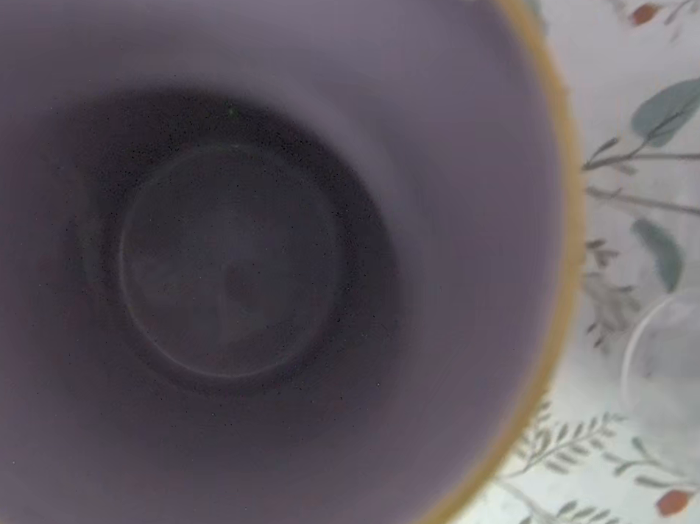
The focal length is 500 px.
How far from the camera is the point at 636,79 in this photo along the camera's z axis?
7.70 inches

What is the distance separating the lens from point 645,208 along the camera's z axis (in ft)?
0.655

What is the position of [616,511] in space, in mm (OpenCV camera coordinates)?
(84, 77, 206)

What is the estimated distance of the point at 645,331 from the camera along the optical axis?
203 millimetres

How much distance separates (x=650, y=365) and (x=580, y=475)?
0.137ft

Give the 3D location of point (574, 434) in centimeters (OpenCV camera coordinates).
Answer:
(7.1, 5.4, 20.1)

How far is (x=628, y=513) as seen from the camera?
0.678ft

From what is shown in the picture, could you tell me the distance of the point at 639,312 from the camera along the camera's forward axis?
7.95 inches

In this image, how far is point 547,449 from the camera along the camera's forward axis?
0.200 metres

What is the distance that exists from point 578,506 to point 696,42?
0.496ft

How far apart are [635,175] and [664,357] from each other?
5.8 centimetres

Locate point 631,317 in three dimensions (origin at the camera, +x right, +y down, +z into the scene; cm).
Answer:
(8.9, 1.6, 20.1)

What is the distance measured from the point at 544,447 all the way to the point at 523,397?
0.494ft

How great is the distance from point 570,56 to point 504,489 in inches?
5.52

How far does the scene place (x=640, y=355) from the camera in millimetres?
203

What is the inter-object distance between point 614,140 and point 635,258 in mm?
38

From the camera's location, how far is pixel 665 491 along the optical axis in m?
0.208

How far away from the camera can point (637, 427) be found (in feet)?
0.672
